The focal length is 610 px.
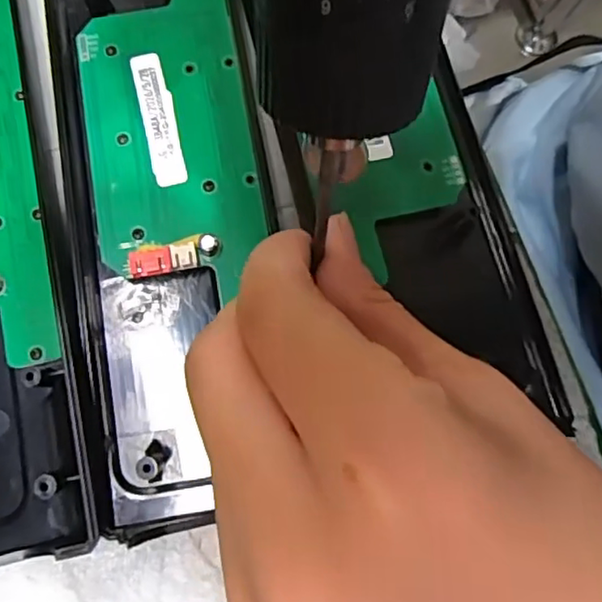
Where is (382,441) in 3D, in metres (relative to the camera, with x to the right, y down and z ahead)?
(0.012, 0.021, 0.096)

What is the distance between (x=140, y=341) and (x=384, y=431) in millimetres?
119

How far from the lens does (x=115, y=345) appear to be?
0.196 m

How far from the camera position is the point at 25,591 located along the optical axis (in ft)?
0.613

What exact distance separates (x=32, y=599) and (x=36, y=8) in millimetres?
202

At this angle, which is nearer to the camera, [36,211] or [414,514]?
[414,514]

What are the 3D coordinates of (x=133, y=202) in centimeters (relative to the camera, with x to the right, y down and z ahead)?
(-5.5, -3.2, 19.5)

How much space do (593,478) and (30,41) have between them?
218 millimetres

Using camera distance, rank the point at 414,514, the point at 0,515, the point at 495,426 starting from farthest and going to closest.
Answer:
1. the point at 0,515
2. the point at 495,426
3. the point at 414,514

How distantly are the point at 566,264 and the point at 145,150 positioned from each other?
0.222 m

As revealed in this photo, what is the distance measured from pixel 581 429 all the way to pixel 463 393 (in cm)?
10.8

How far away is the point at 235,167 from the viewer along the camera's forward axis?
0.200 metres

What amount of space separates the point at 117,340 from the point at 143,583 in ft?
0.238

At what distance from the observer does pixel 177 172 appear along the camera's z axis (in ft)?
0.650

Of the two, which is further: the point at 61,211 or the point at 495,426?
the point at 61,211

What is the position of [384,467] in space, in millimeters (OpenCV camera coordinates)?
(12, 24, 93)

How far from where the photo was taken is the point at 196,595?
0.190 metres

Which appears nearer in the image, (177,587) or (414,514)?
(414,514)

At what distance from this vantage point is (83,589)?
0.188m

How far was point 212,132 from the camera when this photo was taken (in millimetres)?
201

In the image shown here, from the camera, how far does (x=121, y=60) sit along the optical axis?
0.202m

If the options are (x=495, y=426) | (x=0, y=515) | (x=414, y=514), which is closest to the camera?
(x=414, y=514)

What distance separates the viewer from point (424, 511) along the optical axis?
9.0 centimetres
